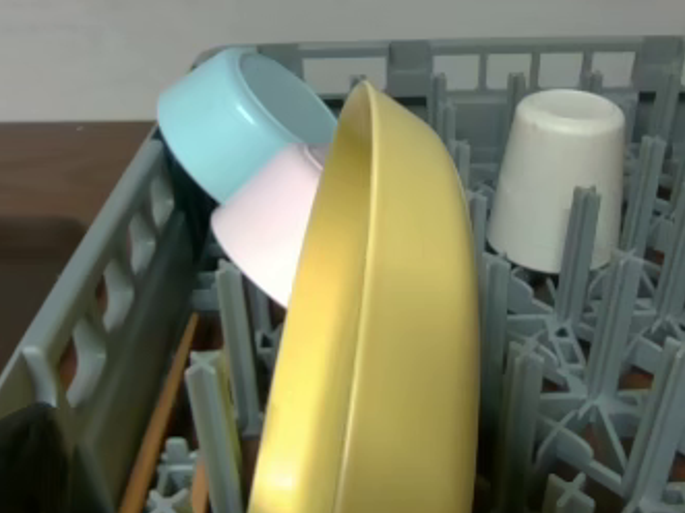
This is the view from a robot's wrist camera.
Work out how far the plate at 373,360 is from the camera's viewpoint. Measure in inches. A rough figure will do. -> 3
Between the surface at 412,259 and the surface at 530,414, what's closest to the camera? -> surface at 412,259
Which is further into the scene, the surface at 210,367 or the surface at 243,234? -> surface at 243,234
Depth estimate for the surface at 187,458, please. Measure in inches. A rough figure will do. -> 11
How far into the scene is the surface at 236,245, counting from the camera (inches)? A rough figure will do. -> 11
